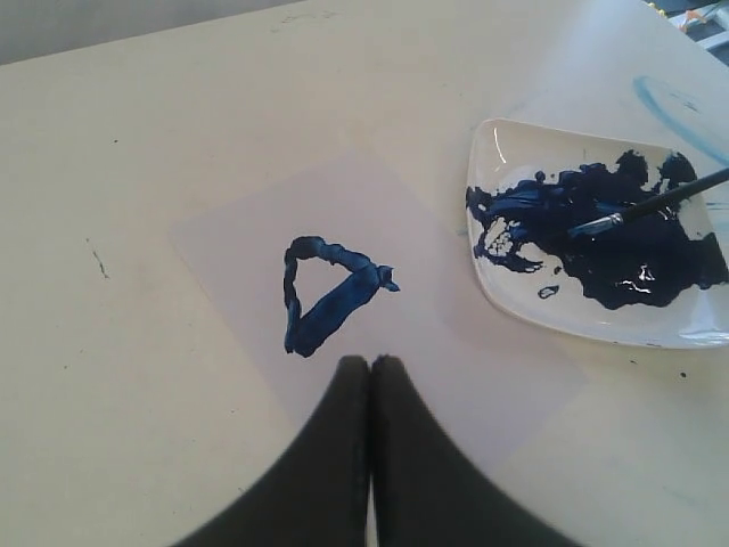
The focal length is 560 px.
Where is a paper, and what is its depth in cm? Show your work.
Pixel: (490, 373)
Edges: (257, 195), (498, 462)
Apparent span = √((498 − 257)² + (462 − 195)²) = 360 px
Actual span ≈ 29.2 cm
Distance from the camera = focal length × actual span / apparent span = 560 × 29.2 / 360 = 45.4 cm
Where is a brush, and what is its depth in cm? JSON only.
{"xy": [604, 221], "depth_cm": 53.2}
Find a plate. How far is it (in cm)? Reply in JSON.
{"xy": [548, 290], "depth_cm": 48.0}
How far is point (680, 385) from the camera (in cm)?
44.9
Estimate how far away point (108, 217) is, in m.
0.466
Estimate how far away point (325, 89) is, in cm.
59.7
